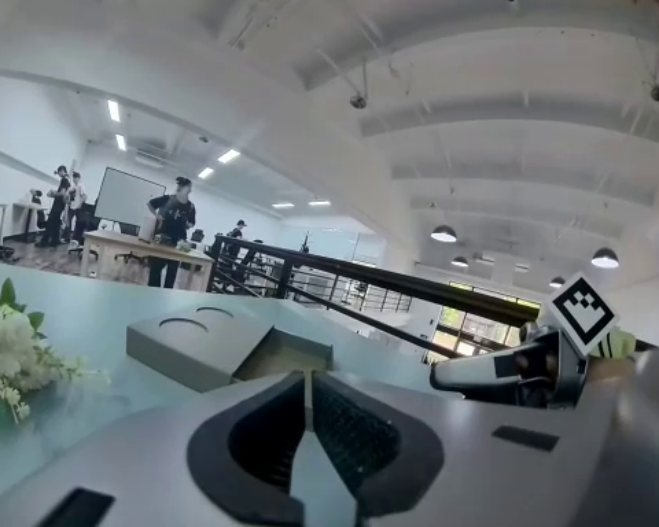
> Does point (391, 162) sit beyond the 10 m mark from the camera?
No
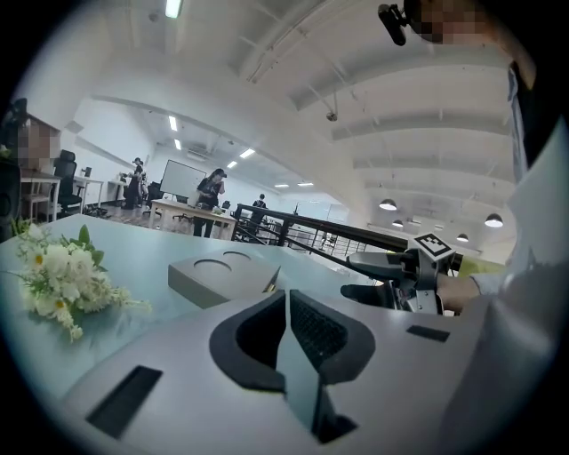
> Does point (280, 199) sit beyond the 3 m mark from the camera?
Yes
